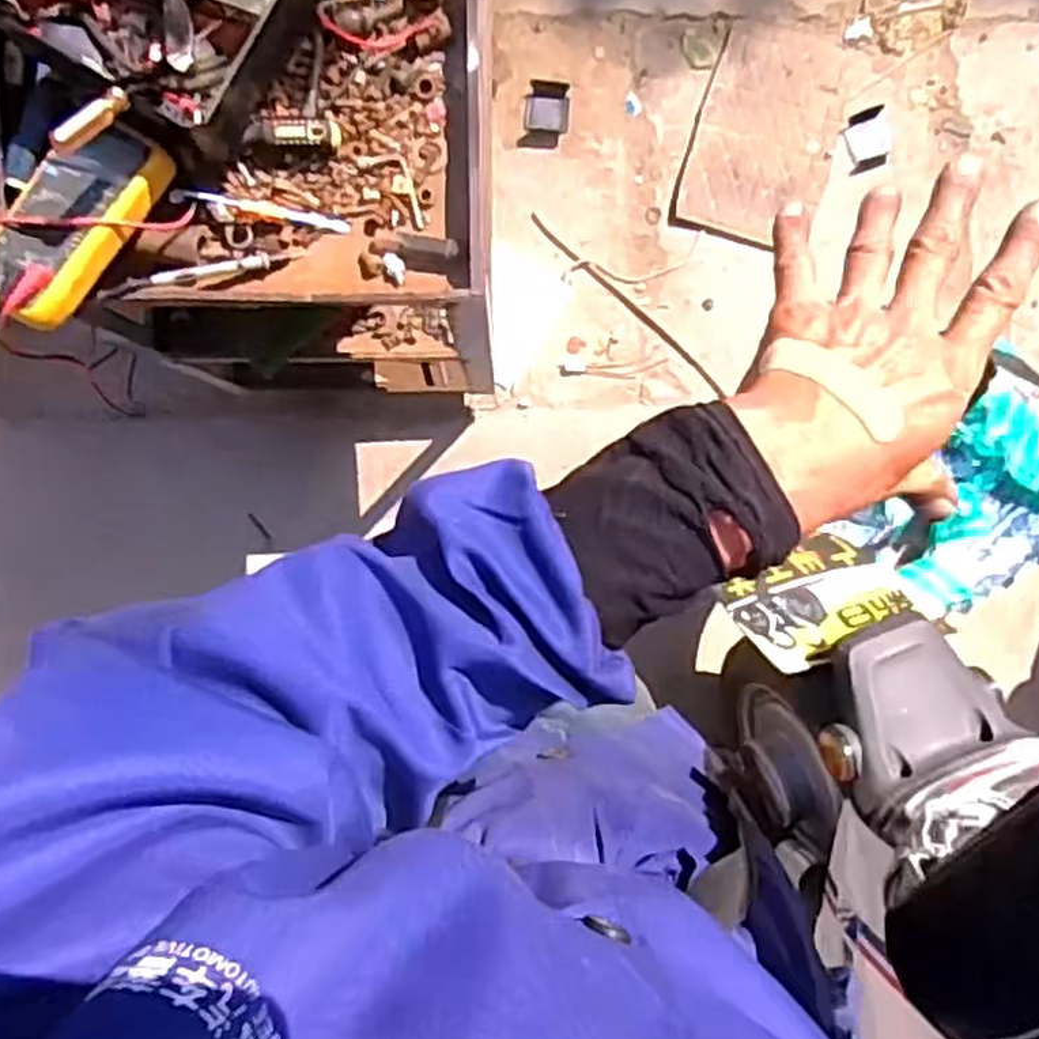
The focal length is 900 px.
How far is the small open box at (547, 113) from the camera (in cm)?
143.0
